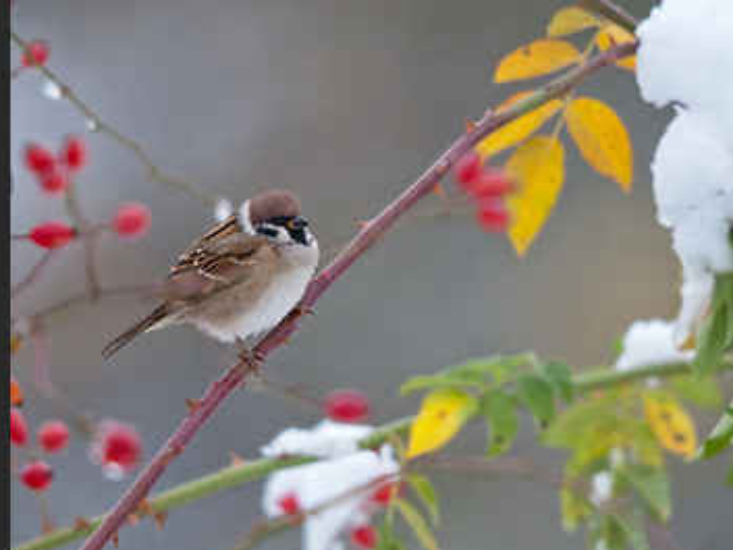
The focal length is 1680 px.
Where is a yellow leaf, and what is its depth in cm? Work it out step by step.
Location: (534, 187)
Endpoints: (518, 254), (545, 138)
Size in the image = √((545 − 518)² + (254 − 138)²) = 119 px
Real size ≈ 5.4 cm
Depth = focal length × real size ÷ size in the image = 1680 × 5.4 ÷ 119 = 76.2 cm
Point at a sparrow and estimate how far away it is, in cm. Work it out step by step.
Location: (237, 275)
Endpoints: (104, 358), (308, 223)
Size in the image = √((308 − 104)² + (358 − 223)²) = 245 px
Real size ≈ 13.7 cm
Depth = focal length × real size ÷ size in the image = 1680 × 13.7 ÷ 245 = 93.9 cm
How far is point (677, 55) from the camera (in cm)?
68.1
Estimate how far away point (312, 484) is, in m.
0.818
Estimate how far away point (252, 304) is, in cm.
94.2
